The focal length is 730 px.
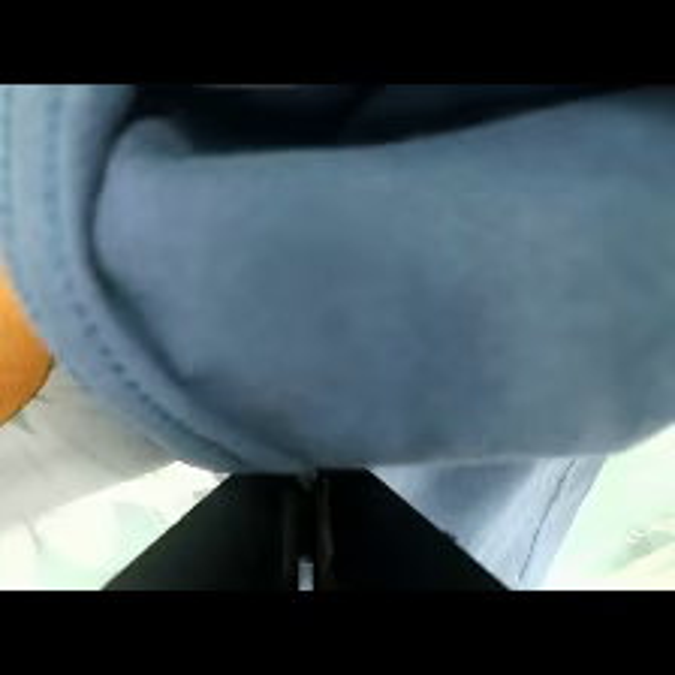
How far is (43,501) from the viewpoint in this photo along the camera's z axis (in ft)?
0.462

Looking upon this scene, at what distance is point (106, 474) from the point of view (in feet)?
0.479

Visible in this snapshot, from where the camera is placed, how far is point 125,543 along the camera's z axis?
0.156m

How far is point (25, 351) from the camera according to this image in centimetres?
12.6

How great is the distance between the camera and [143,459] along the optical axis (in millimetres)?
149

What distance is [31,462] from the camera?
0.445 feet

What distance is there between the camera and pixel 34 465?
0.136 m

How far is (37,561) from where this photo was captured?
14.5 centimetres

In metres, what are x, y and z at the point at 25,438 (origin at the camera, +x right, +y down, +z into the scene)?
(-0.053, 0.016, 0.133)

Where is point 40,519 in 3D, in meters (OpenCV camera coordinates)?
(-0.054, 0.033, 0.142)

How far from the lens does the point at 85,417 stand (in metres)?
0.138

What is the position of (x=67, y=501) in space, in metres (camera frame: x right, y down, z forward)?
(-0.049, 0.030, 0.144)
